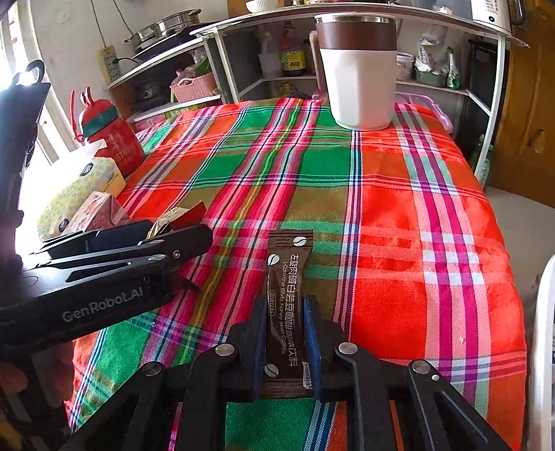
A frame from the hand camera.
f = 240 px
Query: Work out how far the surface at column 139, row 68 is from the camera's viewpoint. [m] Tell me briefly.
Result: Maybe 0.785 m.
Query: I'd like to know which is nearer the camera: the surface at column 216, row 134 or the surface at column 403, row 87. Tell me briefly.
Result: The surface at column 216, row 134.
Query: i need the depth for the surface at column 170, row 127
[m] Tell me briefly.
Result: Around 0.364 m.
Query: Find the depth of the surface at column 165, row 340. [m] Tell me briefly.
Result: The depth is 0.122 m.
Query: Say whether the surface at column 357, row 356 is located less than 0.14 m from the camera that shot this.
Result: Yes.
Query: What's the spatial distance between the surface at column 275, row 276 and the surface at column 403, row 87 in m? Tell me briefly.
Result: Around 1.118 m.
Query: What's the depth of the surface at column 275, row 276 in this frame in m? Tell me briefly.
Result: It's 0.124 m away.
